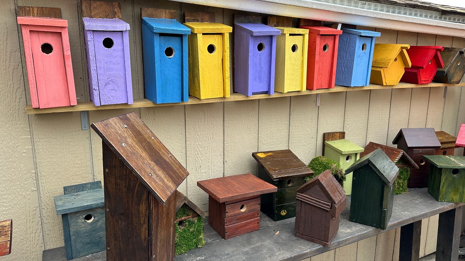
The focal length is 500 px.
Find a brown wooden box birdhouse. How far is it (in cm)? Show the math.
Position in the image: (235, 203)
Endpoints: (215, 230), (255, 176)
Span in pixels = sqrt((255 - 215)^2 + (230 - 176)^2) = 67 px
True span: about 23.5 cm
Depth = focal length * true span / span in pixels = 500 * 23.5 / 67 = 175.4 cm
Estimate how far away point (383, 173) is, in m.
1.766
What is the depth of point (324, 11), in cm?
185.2
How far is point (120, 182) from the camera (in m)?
1.342
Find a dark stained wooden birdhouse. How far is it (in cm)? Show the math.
Position in the image: (372, 190)
Endpoints: (370, 225), (376, 149)
Span in pixels = sqrt((376 - 370)^2 + (225 - 149)^2) = 76 px
True span: about 28.0 cm
Depth = focal length * true span / span in pixels = 500 * 28.0 / 76 = 184.2 cm
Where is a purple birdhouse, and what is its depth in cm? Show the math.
Position in the image: (108, 60)
Endpoints: (102, 18), (113, 103)
Span in pixels = sqrt((113 - 102)^2 + (103 - 18)^2) = 86 px
True span: about 25.5 cm
Depth = focal length * true span / span in pixels = 500 * 25.5 / 86 = 148.3 cm
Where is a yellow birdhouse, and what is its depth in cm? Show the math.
Position in the image: (209, 59)
Endpoints: (208, 23), (209, 97)
Span in pixels = sqrt((209 - 208)^2 + (97 - 23)^2) = 74 px
True span: about 24.7 cm
Depth = focal length * true span / span in pixels = 500 * 24.7 / 74 = 166.9 cm
